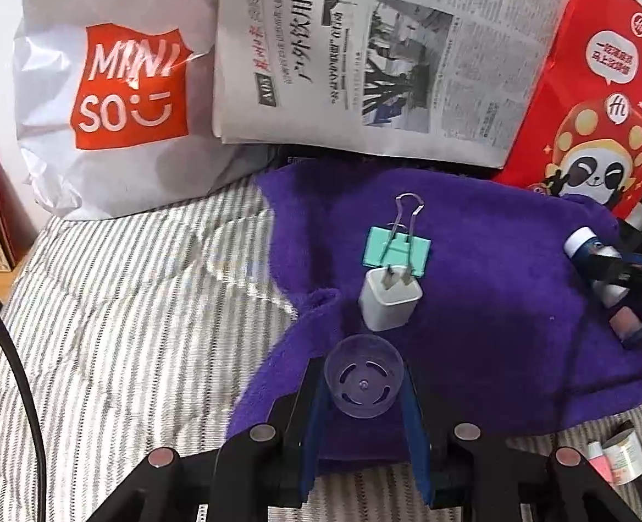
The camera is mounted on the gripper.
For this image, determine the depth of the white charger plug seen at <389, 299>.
17.9 centimetres.
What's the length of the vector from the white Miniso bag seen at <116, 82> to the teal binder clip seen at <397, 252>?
21.7 centimetres.
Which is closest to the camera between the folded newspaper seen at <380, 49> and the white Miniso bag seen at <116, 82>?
The white Miniso bag.
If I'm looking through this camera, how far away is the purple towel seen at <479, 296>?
22.2 centimetres.
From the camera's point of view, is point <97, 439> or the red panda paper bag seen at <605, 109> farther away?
The red panda paper bag seen at <605, 109>.
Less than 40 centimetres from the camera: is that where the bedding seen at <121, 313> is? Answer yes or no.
Yes.
